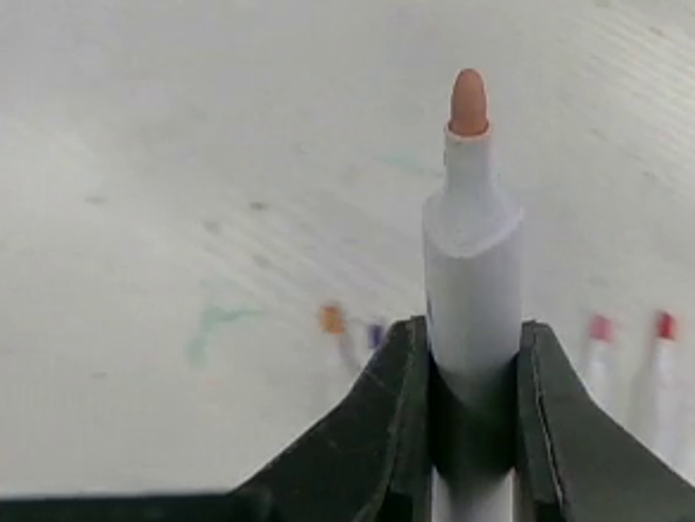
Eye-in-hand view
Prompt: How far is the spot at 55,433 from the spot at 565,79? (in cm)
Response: From the spot at 55,433 to the spot at 565,79 it is 19.0 cm.

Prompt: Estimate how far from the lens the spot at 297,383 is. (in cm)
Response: In camera coordinates, the spot at 297,383 has a depth of 28.7 cm.

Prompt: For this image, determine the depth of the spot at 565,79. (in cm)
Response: Along the camera's viewing axis, the spot at 565,79 is 25.9 cm out.

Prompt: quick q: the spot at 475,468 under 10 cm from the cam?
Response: No

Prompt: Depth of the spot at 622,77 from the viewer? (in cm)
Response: The camera is separated from the spot at 622,77 by 25.6 cm.

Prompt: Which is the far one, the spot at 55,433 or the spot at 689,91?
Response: Checking the spot at 55,433 against the spot at 689,91, the farther from the camera turns out to be the spot at 55,433.

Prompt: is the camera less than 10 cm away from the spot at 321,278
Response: No

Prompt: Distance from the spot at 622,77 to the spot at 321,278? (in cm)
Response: From the spot at 321,278 to the spot at 622,77 it is 10.6 cm.

